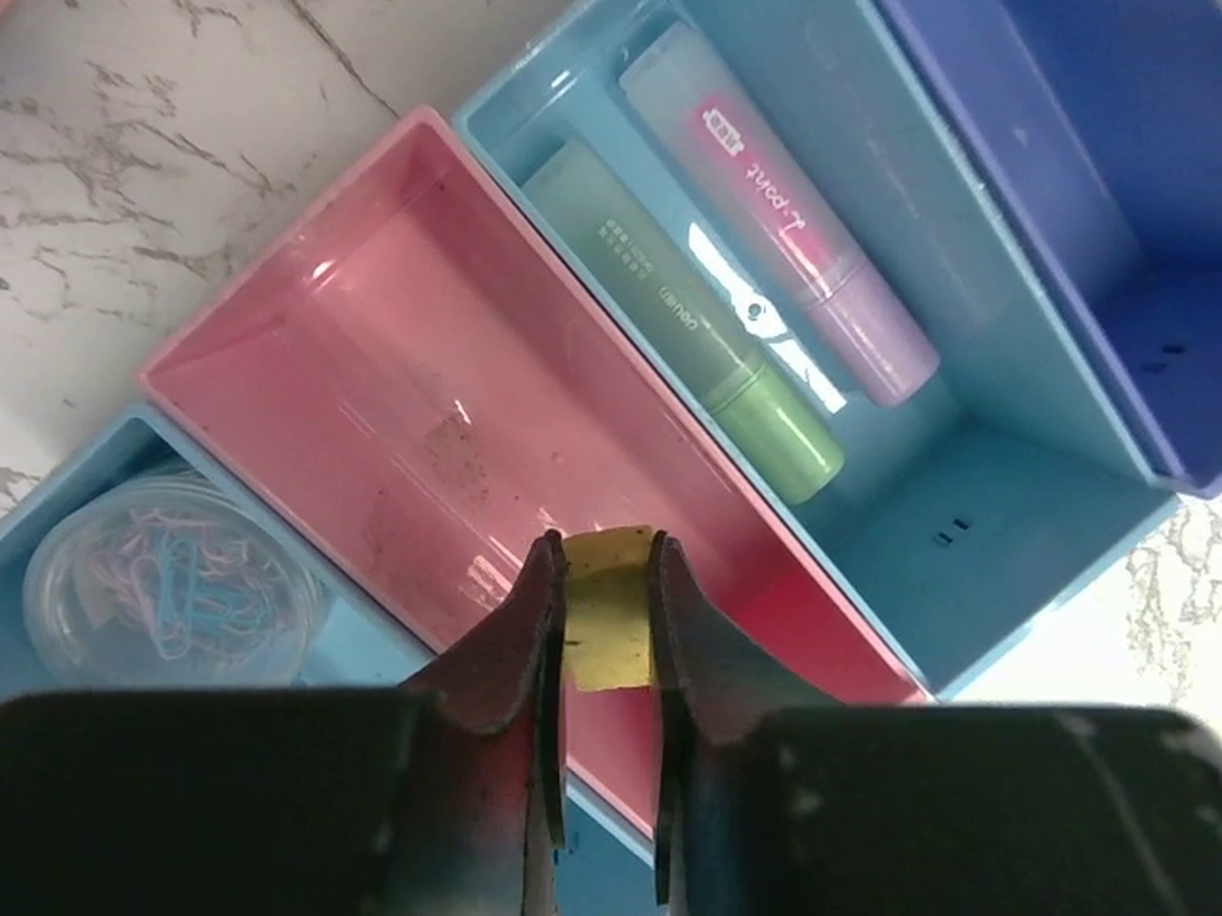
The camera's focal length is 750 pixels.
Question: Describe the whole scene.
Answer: Several colourful plastic bins sit side by side on a white marble-patterned surface, some holding stationery such as capped markers and a round clear container of paper clips. In the foreground, a dark two-fingered gripper holds a small yellowish block over one of the bins.

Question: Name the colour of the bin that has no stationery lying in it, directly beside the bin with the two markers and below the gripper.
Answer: That bin is pink.

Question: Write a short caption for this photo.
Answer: Gripper holding a small block over stationery bins

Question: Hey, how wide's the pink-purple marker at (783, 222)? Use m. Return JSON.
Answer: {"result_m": 0.023}

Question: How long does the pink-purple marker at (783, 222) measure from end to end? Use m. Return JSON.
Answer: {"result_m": 0.116}

